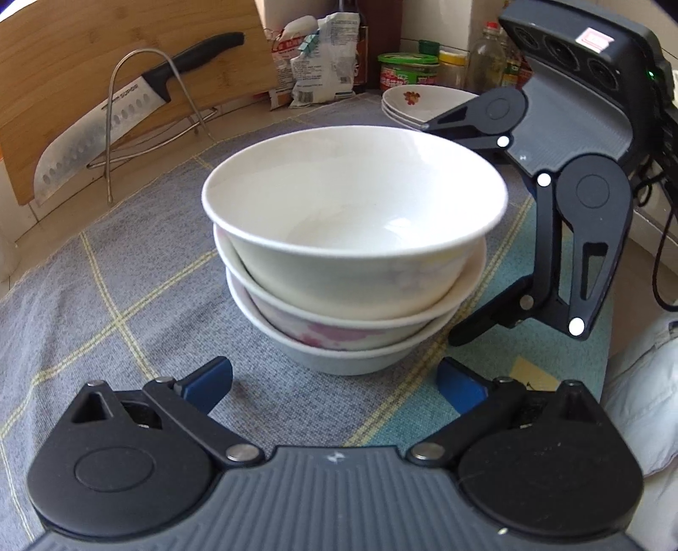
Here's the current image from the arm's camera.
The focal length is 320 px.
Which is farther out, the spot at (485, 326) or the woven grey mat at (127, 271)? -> The woven grey mat at (127, 271), it's more distant.
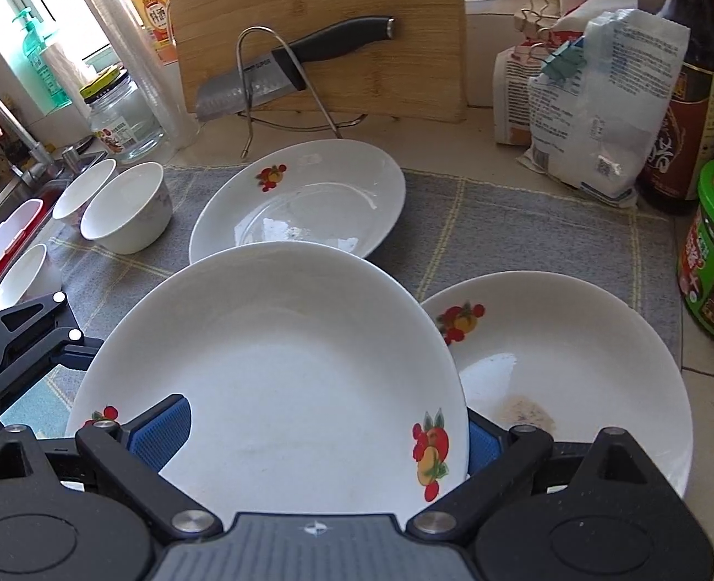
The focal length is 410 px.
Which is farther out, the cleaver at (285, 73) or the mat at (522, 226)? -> The cleaver, it's more distant.
